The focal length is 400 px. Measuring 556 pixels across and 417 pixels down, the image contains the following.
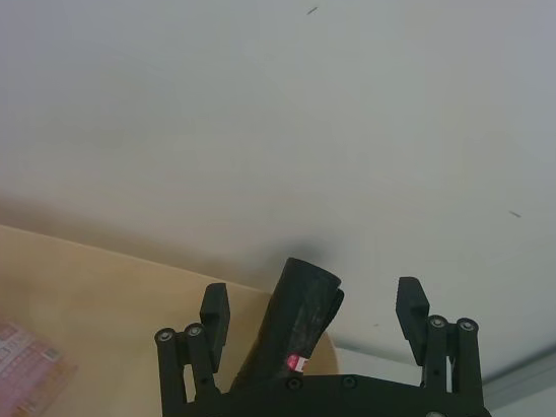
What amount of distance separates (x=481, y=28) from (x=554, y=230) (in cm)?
17.2

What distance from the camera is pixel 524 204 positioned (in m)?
0.263

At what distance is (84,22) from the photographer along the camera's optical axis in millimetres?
203

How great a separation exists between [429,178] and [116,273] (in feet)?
0.741

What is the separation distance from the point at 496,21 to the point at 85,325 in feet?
1.078

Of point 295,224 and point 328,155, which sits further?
point 295,224

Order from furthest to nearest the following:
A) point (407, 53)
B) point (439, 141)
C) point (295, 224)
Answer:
1. point (295, 224)
2. point (439, 141)
3. point (407, 53)

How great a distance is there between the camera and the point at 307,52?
20.8 cm

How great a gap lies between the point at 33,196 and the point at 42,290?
7.0cm

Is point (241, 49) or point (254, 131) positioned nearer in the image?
point (241, 49)

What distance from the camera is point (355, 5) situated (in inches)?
7.37

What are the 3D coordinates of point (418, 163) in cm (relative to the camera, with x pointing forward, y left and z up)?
(24.8, -8.9, 2.8)

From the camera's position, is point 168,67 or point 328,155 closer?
point 168,67

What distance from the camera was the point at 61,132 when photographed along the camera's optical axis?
0.251 metres

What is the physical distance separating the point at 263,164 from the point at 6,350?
0.702ft

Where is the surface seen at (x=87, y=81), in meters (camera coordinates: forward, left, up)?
(0.225, 0.105, 0.070)

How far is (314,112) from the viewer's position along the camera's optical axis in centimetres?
23.3

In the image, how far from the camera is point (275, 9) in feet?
0.635

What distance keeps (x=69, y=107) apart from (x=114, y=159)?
41 millimetres

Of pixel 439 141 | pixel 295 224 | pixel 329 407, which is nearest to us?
pixel 329 407

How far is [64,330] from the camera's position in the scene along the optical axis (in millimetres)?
299

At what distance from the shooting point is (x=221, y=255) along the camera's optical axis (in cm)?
32.8

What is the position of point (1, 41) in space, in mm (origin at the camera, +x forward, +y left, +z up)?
(212, 141, 86)
